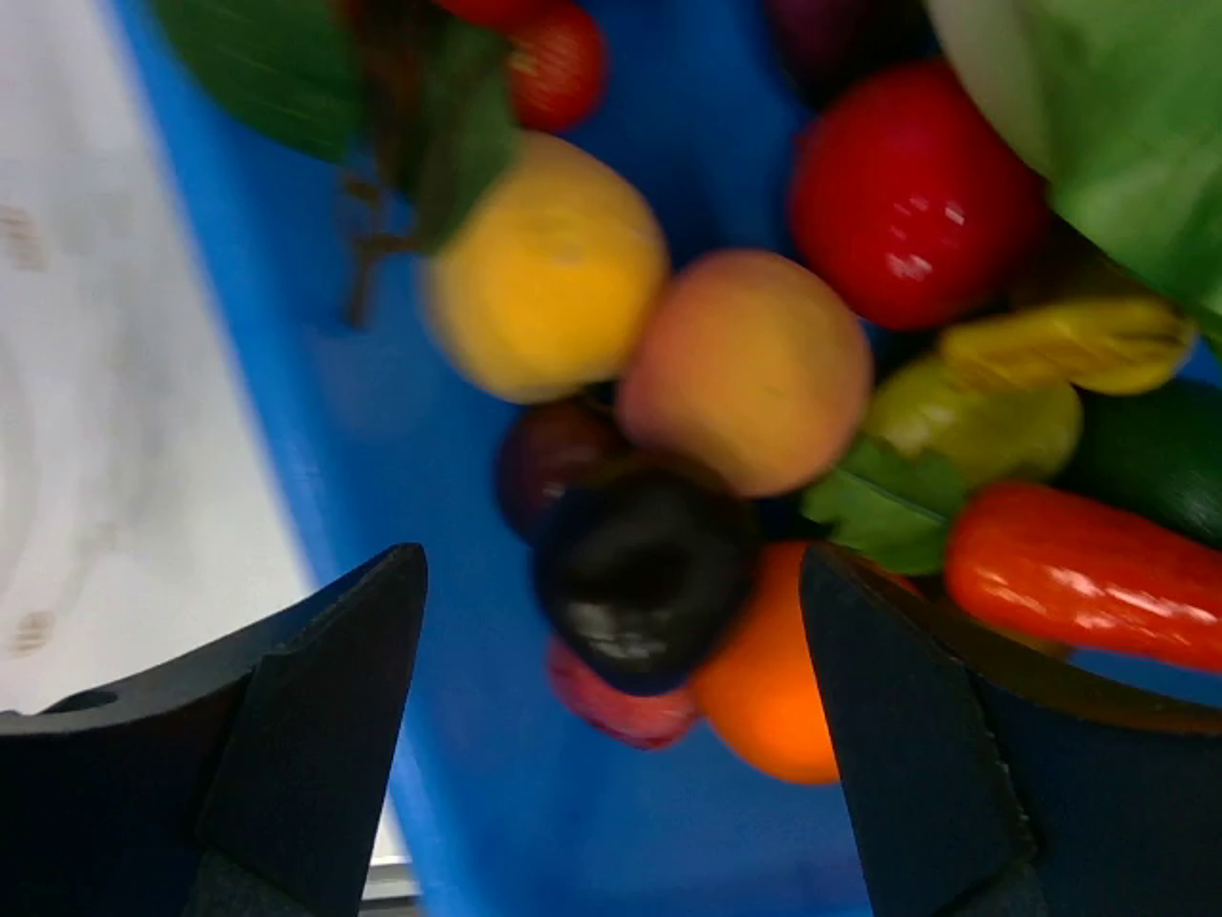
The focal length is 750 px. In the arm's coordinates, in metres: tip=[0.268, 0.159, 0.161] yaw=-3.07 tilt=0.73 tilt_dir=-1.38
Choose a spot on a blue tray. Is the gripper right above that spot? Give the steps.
Blue tray: at (531, 816)
Where the gripper would land: (630, 514)
Error right in the picture ~ -0.031 m
Error up in the picture ~ -0.095 m
Picture right, in the arm's axes = (cos(yaw), sin(yaw)) = (cos(-3.07), sin(-3.07)) = (-0.997, -0.072)
Picture up, in the arm's axes = (-sin(yaw), cos(yaw)) = (0.072, -0.997)
Move = error right * picture right + error up * picture up = -0.031 * (-0.997, -0.072) + (-0.095) * (0.072, -0.997) = (0.024, 0.097) m
Target = tip + move = (0.268, 0.159) + (0.024, 0.097) = (0.292, 0.256) m
Length of the move = sqrt(0.024**2 + 0.097**2) = 0.100 m
Lined up (within 0.02 m)? 0.100 >= 0.02, so no
